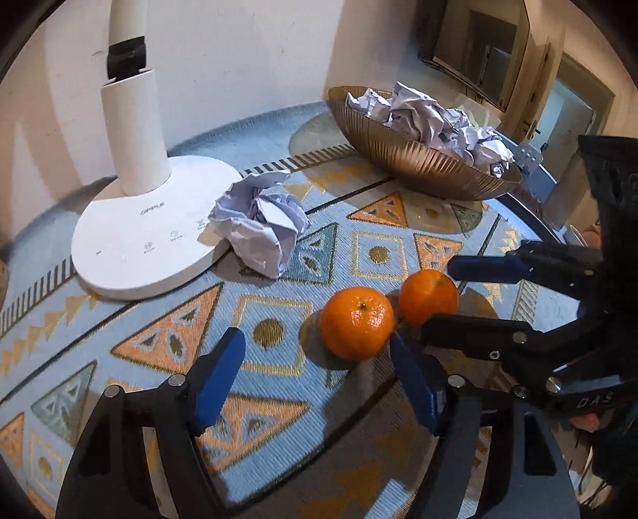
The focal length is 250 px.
(1) Camera distance of the spot at pixel (125, 173)? A rough figure will do.
Solution: 14 cm.
(2) Camera distance of the spot at pixel (483, 167)? A rough figure will do.
Solution: 17 cm.
(3) Camera distance of the spot at pixel (382, 88)? A rough figure will do.
Solution: 37 cm.
(4) Camera distance of the spot at pixel (369, 365)? A rough figure will do.
Solution: 13 cm.
(5) Camera distance of the spot at pixel (360, 256)? A rough figure will do.
Solution: 18 cm.
(6) Camera distance of the spot at pixel (171, 321)? A rough figure will do.
Solution: 12 cm.
(7) What's the 3D distance the spot at pixel (483, 167) to the spot at pixel (381, 323)? A rough figure will do.
Solution: 18 cm.
